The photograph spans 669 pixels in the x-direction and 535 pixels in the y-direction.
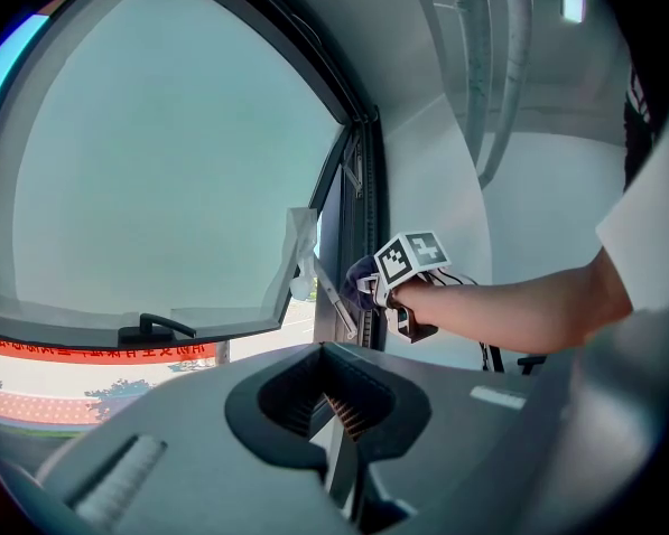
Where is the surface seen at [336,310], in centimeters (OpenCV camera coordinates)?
(0.7, 12.5, 48.0)

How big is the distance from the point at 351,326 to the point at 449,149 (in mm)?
581

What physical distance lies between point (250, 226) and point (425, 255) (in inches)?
15.39

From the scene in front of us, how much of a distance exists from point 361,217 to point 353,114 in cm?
36.8

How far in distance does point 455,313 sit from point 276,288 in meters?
0.484

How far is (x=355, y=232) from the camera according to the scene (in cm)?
47.6

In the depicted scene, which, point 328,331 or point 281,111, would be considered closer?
point 281,111

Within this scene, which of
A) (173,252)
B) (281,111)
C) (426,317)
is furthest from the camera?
(281,111)

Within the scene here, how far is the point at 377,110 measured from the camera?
1.666ft

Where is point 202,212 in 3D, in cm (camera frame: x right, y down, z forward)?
(-27.7, -11.6, 28.7)

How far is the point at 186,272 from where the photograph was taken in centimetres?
29.3

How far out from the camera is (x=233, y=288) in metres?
0.404

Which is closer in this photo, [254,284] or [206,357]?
[254,284]

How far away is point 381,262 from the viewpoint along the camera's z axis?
255 mm

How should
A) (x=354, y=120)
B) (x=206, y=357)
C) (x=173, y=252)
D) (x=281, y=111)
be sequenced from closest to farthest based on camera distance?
1. (x=173, y=252)
2. (x=281, y=111)
3. (x=354, y=120)
4. (x=206, y=357)

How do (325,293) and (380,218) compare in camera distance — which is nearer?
(380,218)

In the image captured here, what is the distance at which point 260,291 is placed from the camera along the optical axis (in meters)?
0.482

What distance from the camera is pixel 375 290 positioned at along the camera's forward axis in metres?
0.287

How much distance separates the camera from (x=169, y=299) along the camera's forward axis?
0.271m

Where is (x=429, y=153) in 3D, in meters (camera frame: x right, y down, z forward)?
(0.285, -0.332, 0.407)

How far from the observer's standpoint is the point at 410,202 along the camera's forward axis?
0.430m

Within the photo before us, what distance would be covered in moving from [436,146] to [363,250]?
39.1 centimetres

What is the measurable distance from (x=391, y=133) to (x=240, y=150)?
48.8 centimetres
